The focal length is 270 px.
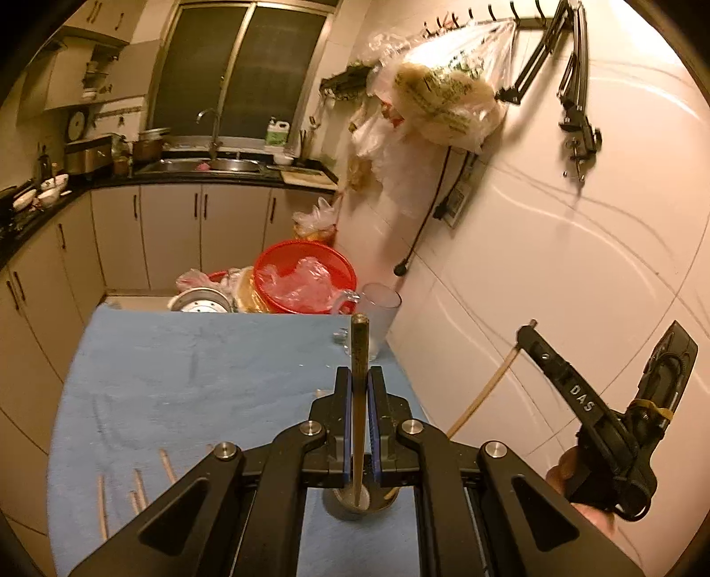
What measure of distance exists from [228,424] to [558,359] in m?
0.437

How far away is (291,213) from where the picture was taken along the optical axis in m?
1.384

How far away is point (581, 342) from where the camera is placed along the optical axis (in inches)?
12.13

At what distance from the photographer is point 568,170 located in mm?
305

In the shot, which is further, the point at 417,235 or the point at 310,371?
the point at 417,235

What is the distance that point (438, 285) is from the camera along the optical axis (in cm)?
64.5

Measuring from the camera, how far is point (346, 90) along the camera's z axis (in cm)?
118.1

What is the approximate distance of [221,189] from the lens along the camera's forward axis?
3.850ft

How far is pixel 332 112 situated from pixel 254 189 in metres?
0.776

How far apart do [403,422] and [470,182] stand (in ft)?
1.951

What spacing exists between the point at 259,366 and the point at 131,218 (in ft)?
4.320

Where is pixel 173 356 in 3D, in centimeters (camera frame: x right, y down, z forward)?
(-34.0, 9.7, 42.6)

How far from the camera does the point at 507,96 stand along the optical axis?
0.330m

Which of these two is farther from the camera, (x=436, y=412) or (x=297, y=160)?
(x=297, y=160)

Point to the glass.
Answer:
[381,310]

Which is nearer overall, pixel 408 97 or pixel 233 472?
pixel 233 472

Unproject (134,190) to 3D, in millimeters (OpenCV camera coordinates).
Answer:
(-1140, -592, 972)

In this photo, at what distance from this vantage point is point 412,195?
24.69 inches
